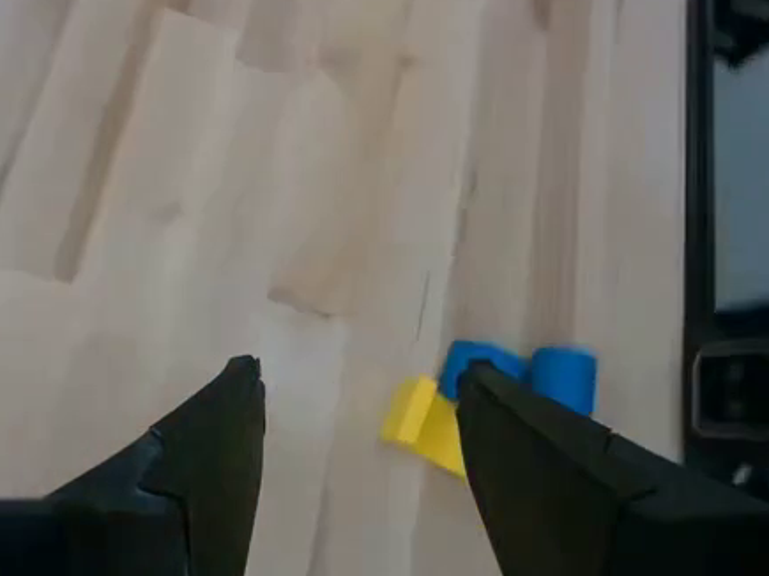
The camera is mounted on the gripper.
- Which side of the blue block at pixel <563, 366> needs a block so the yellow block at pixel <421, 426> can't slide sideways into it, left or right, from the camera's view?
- left
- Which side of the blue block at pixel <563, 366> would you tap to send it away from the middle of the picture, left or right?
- left
